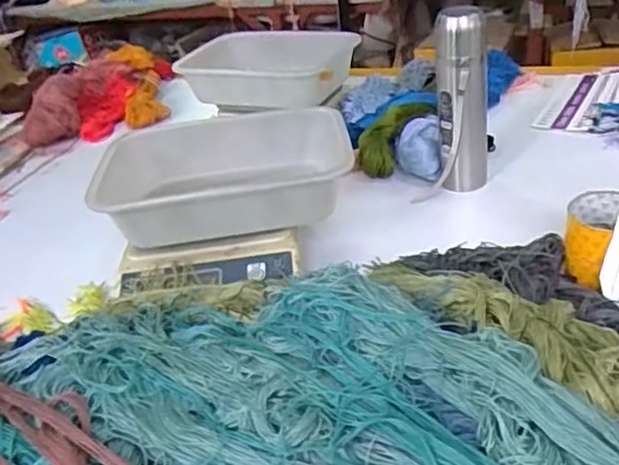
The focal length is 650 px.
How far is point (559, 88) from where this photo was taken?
110.7 centimetres

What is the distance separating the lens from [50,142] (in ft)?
3.808

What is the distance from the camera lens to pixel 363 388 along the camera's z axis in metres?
0.455

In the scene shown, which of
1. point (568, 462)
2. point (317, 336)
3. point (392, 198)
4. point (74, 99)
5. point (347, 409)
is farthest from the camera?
point (74, 99)

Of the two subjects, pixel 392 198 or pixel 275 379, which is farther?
pixel 392 198

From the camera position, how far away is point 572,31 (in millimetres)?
2098

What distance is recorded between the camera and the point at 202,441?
1.495ft

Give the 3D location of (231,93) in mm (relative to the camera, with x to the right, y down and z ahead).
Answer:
(-126, -227, 1056)

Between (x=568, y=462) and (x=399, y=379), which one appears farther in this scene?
(x=399, y=379)

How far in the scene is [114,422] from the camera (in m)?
0.475

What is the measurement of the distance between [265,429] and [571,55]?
208.5 cm

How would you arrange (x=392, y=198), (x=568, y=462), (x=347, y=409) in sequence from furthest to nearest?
(x=392, y=198) > (x=347, y=409) > (x=568, y=462)

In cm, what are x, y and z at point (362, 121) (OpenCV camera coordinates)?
(8.3, -17.3, 100.5)

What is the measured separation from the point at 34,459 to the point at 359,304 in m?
0.258

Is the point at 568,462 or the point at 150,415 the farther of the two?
the point at 150,415

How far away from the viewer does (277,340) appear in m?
0.503

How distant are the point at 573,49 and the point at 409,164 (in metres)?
1.544

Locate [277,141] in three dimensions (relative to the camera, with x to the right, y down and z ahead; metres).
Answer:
(-0.039, -0.113, 0.810)

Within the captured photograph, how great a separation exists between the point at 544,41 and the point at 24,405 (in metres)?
2.118

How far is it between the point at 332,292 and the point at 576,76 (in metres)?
0.835

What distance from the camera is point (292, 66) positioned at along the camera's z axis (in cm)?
113.9

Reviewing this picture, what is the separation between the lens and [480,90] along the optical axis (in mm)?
798

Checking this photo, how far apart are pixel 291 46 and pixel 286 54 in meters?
0.016
